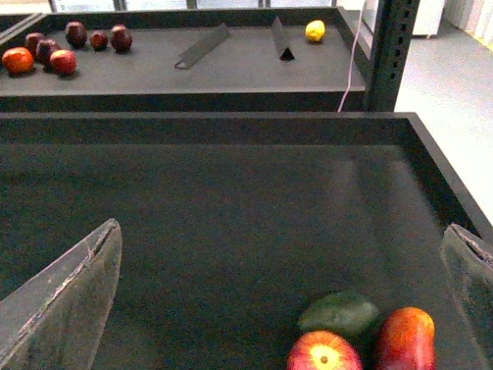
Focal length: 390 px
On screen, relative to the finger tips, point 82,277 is lower.
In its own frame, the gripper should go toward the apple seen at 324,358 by 0.071 meters to the right and 0.322 meters down.
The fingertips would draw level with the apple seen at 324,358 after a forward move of 0.165 meters.
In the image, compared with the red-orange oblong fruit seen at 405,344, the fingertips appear higher.
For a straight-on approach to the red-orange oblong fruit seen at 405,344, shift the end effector 0.162 meters to the right and 0.327 meters down.
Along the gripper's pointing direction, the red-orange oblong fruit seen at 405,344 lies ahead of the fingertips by 0.184 meters.
